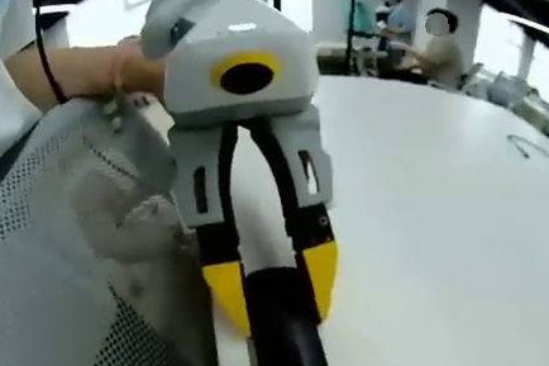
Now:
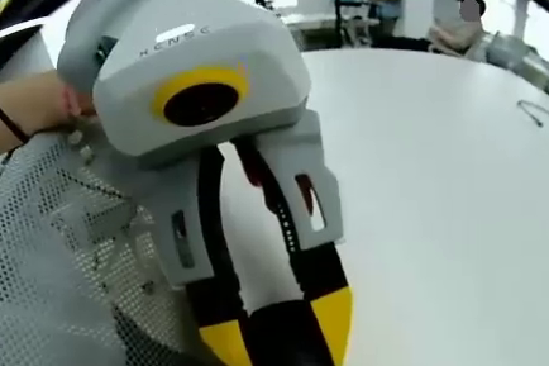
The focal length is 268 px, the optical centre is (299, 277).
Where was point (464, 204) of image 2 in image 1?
[443, 209]
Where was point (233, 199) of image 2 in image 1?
[238, 178]
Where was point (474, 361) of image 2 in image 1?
[448, 335]
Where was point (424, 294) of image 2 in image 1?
[400, 273]
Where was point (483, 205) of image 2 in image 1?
[461, 212]
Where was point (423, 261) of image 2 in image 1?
[401, 247]
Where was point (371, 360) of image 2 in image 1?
[348, 322]
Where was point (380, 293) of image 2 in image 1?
[360, 267]
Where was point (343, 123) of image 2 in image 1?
[341, 135]
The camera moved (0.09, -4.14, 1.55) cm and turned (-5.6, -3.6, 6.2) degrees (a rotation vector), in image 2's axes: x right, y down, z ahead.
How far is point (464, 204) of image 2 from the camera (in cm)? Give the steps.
Match in image 1: (443, 209)
Lens distortion: too large to triangulate
Estimated depth ≈ 20.4 cm
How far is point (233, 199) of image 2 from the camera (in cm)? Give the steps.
Match in image 1: (238, 178)
Lens distortion: too large to triangulate
Estimated depth ≈ 22.8 cm
